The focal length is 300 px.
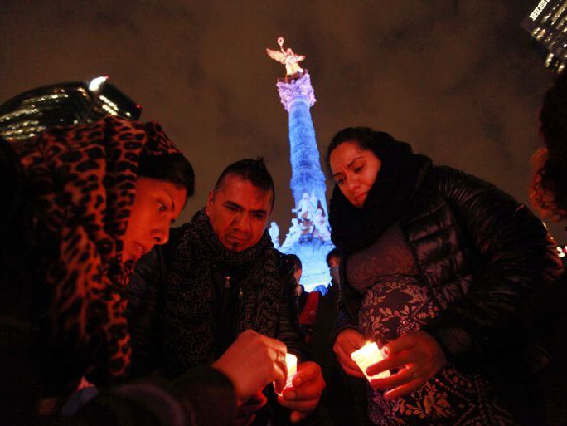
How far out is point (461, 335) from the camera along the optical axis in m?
1.61

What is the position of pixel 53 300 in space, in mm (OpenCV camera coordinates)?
(-851, 322, 1140)

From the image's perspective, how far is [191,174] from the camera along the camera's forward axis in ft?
7.74

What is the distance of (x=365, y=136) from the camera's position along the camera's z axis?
2881 mm

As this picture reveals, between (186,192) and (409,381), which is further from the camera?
(186,192)

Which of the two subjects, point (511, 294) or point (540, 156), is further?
point (540, 156)

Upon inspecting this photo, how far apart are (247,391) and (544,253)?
1856mm

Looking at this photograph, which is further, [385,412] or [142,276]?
[142,276]

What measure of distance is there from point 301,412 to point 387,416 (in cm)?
59

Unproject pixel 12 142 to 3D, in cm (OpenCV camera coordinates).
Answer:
(-124, -33, 141)

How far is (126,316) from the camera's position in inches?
103

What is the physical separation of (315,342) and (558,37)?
192ft

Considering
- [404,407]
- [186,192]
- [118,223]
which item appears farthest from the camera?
[186,192]

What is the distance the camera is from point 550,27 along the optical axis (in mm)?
40019

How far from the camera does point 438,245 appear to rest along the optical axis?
203 cm

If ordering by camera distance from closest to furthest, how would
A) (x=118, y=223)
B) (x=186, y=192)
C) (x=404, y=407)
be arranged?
(x=118, y=223) < (x=404, y=407) < (x=186, y=192)

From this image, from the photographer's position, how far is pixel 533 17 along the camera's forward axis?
139ft

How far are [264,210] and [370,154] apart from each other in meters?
1.27

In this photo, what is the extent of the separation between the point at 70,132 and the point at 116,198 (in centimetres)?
38

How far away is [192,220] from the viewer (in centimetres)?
346

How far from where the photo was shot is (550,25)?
39.9m

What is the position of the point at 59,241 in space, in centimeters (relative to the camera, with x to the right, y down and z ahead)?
(-84, 10, 116)

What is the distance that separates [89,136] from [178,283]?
1.70 meters
